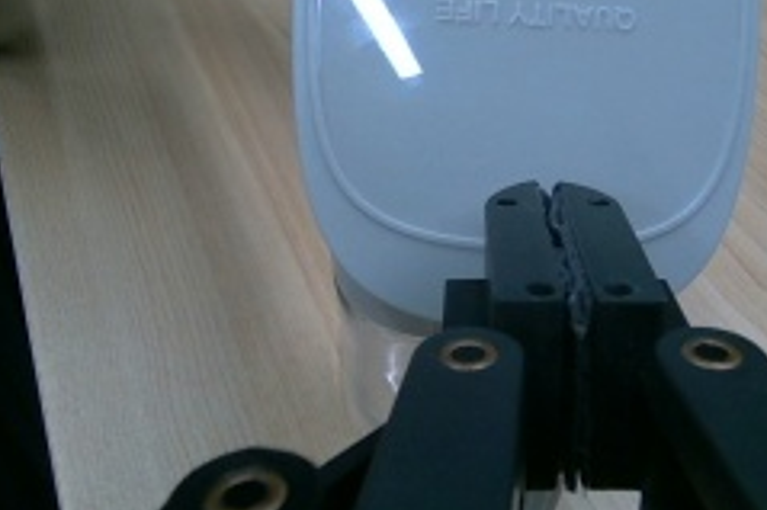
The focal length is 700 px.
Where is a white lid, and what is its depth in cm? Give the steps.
Location: (527, 8)
Edge pixels: (296, 68), (752, 68)
Span in the image = 752 - 296 = 456 px
Actual span ~ 8.6 cm
Depth = focal length * actual span / span in the image = 700 * 8.6 / 456 = 13.2 cm
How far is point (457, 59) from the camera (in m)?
0.126
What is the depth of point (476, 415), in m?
0.062
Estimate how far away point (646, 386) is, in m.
0.073
